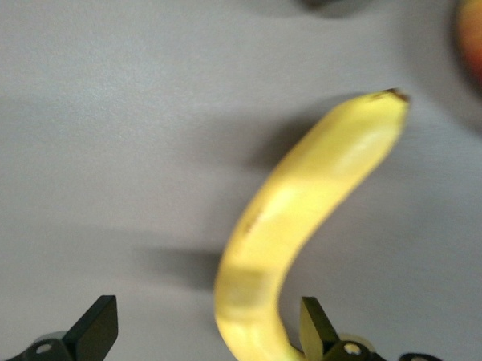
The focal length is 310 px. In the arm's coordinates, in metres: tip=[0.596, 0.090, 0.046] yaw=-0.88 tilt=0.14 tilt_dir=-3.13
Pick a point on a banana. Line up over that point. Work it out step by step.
Banana: at (350, 140)
Where the gripper would land: (213, 294)
Offset right in the image ≈ 0.073 m
Offset up in the image ≈ 0.088 m
Image right, in the arm's axes = (cos(yaw), sin(yaw)) = (cos(-0.88), sin(-0.88)) = (0.637, -0.771)
Image up, in the arm's axes = (-sin(yaw), cos(yaw)) = (0.771, 0.637)
Move = offset right × image right + offset up × image up = 0.073 × (0.637, -0.771) + 0.088 × (0.771, 0.637) = (0.114, 0.000) m
Target = tip + move = (0.596, 0.090) + (0.114, 0.000) = (0.710, 0.090) m
Distance to move = √(0.114² + 0.000²) = 0.114 m
Lined up already (within 0.02 m)? 0.114 ≥ 0.02, so no
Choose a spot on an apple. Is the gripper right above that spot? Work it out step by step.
Apple: at (468, 20)
Where the gripper would land: (213, 294)
Offset right in the image ≈ 0.126 m
Offset up in the image ≈ 0.143 m
Image right, in the arm's axes = (cos(yaw), sin(yaw)) = (cos(-0.88), sin(-0.88)) = (0.637, -0.771)
Image up, in the arm's axes = (-sin(yaw), cos(yaw)) = (0.771, 0.637)
Move = offset right × image right + offset up × image up = 0.126 × (0.637, -0.771) + 0.143 × (0.771, 0.637) = (0.191, -0.006) m
Target = tip + move = (0.596, 0.090) + (0.191, -0.006) = (0.787, 0.084) m
Distance to move = √(0.191² + (-0.006)²) = 0.191 m
Lined up (within 0.02 m)? 0.191 ≥ 0.02, so no
